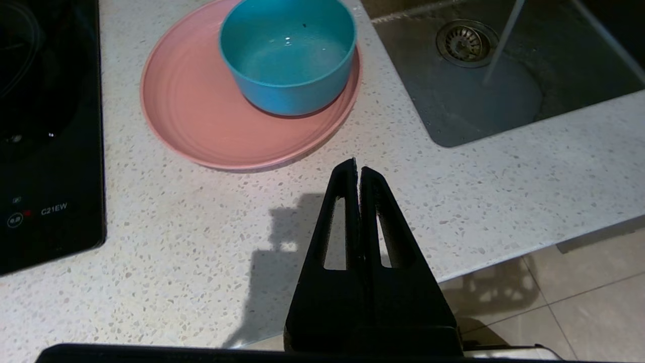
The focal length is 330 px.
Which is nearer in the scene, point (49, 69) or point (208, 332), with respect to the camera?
point (208, 332)

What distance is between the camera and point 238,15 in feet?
0.960

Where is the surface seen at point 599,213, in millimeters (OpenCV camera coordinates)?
(219, 22, 260)

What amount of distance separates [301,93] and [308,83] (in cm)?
1.1

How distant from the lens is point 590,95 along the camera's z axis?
308 mm

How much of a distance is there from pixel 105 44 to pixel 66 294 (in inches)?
10.17

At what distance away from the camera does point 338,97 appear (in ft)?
0.996

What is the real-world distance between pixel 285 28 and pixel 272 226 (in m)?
0.197

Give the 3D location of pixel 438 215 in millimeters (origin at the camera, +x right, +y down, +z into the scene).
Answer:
(92, 24, 265)

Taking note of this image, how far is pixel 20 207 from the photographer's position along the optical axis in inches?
11.02

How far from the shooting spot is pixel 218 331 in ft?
0.789

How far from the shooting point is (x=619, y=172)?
0.272m

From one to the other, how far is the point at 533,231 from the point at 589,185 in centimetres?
6.7

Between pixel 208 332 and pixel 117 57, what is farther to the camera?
pixel 117 57

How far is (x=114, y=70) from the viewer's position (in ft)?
1.103

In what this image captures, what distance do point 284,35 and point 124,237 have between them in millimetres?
239

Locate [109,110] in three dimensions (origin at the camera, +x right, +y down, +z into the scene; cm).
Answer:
(-21.1, -7.3, 31.9)

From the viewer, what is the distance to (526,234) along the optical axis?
10.06 inches

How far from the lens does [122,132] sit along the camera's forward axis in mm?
309

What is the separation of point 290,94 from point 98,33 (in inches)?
10.05
